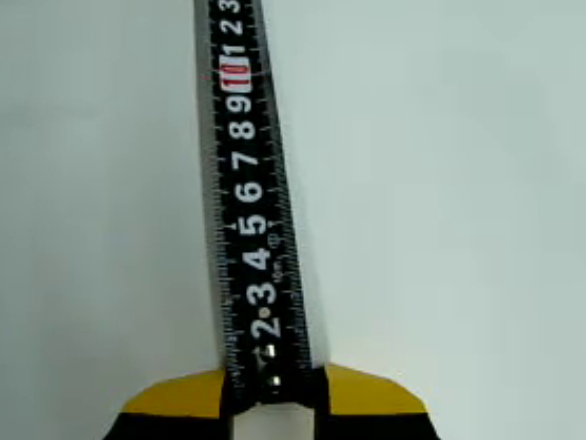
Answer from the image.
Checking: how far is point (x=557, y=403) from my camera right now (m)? 0.135
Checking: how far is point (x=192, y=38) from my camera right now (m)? 0.154
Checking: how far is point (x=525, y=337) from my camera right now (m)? 0.139
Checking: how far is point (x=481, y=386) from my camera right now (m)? 0.136
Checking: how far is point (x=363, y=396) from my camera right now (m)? 0.096
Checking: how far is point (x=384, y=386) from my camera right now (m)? 0.100
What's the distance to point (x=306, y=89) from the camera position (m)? 0.152
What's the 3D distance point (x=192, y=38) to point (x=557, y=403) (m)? 0.194
